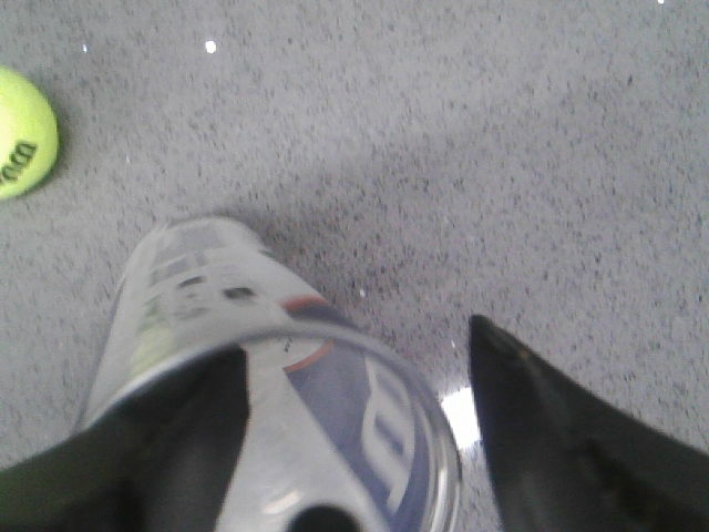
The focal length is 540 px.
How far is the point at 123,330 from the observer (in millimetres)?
163

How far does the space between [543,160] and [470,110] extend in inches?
2.09

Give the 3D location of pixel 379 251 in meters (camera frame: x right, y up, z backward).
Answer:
(0.014, -0.006, -0.311)

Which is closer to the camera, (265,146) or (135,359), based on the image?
(135,359)

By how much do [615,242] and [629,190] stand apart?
0.034 metres

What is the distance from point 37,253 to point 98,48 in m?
0.127

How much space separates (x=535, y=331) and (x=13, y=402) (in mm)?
281

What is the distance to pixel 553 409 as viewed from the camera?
0.087 m

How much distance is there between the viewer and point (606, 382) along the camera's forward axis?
0.987ft

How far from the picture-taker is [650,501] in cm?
6.4

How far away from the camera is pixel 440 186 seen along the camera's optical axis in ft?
1.050

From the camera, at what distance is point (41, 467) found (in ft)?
0.231

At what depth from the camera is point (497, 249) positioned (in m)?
0.314

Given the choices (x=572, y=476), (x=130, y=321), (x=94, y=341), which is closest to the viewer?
(x=572, y=476)

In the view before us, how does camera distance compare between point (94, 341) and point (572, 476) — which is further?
point (94, 341)

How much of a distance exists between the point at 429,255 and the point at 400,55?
4.96 inches

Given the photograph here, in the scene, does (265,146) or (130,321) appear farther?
(265,146)

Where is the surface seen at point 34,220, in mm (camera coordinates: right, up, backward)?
(-178, 12, -305)

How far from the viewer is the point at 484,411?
0.381ft

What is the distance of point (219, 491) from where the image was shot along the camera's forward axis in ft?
0.351

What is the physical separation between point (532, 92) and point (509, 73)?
0.060 feet

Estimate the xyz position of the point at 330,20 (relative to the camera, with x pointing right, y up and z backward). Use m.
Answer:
(-0.015, 0.137, -0.340)

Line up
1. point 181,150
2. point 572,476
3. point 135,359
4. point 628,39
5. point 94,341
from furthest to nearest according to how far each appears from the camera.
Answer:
1. point 628,39
2. point 181,150
3. point 94,341
4. point 135,359
5. point 572,476
